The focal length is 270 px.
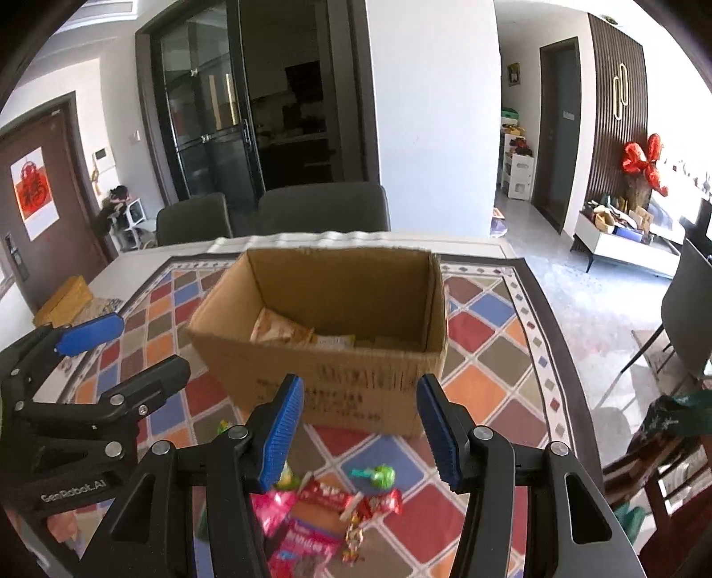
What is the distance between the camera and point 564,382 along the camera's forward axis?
0.293 meters

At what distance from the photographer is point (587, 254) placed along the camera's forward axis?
1.670 metres

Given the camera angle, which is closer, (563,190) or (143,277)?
(143,277)

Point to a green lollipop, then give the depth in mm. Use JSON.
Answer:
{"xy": [378, 476], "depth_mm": 224}

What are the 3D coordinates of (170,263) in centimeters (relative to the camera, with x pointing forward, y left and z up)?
(67.5, 57.1, 13.0)

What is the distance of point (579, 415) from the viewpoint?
252mm

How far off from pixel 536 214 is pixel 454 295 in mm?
2979

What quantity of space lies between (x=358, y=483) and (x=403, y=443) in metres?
0.066

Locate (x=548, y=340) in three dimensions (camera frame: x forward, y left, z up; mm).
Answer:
(352, -292, -53)

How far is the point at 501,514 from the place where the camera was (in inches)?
1.69

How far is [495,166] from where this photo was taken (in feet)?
3.636

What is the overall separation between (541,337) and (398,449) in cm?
28.0

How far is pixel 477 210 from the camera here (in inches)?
50.56

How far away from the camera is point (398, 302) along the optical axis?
1.082ft

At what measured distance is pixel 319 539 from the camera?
0.186 m

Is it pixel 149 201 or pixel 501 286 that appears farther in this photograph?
pixel 149 201

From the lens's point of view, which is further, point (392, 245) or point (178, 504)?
point (392, 245)

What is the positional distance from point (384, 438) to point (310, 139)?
341.5cm
